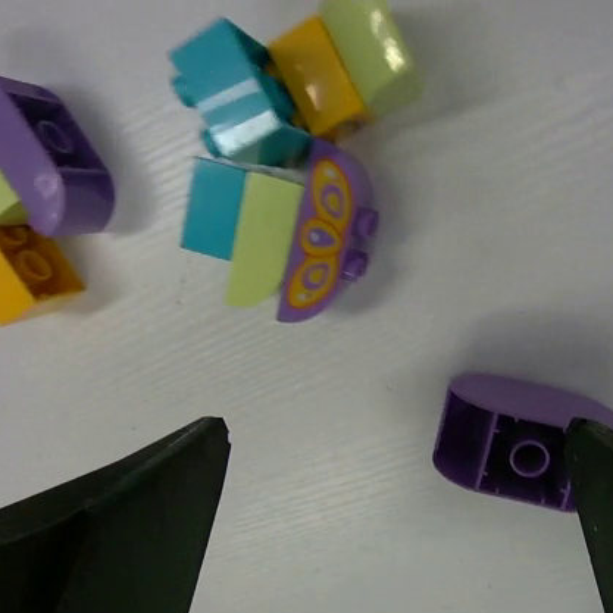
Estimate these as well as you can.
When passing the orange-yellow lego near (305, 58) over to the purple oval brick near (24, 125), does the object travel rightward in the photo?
no
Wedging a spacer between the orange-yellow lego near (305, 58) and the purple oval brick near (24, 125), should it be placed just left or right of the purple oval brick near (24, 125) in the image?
right
